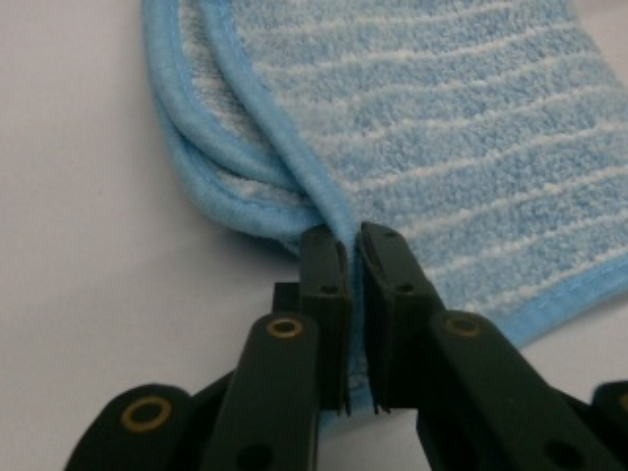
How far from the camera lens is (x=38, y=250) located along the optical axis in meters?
0.115

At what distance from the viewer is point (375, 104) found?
4.75 inches

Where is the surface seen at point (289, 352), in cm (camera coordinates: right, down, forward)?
(-0.4, 1.8, 6.4)

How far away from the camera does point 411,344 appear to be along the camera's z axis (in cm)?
7.4

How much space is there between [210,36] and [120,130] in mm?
44

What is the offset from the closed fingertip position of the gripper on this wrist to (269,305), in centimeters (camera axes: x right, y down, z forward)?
(-1.9, 1.2, 0.5)

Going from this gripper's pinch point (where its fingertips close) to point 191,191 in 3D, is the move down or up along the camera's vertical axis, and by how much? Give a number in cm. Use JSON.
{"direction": "up", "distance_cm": 1.8}

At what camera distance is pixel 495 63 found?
0.142 m

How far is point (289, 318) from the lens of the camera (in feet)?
0.235

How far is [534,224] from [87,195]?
12.6 centimetres

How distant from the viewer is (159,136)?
13.5cm

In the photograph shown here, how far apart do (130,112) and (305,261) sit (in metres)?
0.090

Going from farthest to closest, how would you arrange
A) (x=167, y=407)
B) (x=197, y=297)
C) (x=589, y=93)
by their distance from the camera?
(x=589, y=93) > (x=197, y=297) > (x=167, y=407)

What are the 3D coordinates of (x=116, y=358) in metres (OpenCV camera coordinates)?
(-0.051, 0.031, 0.107)

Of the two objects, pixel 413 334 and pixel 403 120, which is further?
pixel 403 120

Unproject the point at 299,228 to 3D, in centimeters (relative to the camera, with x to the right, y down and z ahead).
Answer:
(-0.3, -0.2, 9.8)

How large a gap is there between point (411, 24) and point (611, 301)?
0.369ft

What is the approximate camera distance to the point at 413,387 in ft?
0.250

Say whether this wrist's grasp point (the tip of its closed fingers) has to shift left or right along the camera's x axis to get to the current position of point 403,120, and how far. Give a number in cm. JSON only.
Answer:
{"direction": "right", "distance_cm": 1.9}

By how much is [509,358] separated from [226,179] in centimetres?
6.9

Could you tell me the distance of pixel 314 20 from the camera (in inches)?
5.28

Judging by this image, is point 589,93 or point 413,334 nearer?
point 413,334

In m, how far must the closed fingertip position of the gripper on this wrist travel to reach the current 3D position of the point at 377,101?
0.048

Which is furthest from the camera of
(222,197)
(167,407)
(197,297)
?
(197,297)

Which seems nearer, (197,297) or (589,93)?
(197,297)

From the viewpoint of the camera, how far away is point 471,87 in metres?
0.135

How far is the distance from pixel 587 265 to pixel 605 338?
36 millimetres
